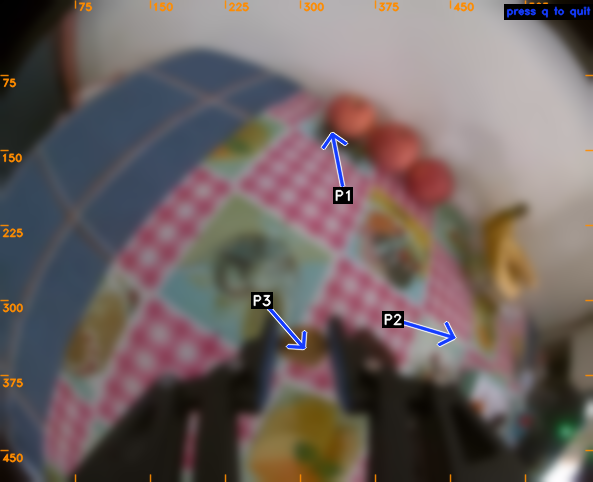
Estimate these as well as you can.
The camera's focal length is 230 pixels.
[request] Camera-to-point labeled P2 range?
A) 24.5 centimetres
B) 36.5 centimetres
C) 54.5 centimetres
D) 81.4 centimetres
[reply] A
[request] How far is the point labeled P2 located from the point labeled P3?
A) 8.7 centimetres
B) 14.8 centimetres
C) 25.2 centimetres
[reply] C
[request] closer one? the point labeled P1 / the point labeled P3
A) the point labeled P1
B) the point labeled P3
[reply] B
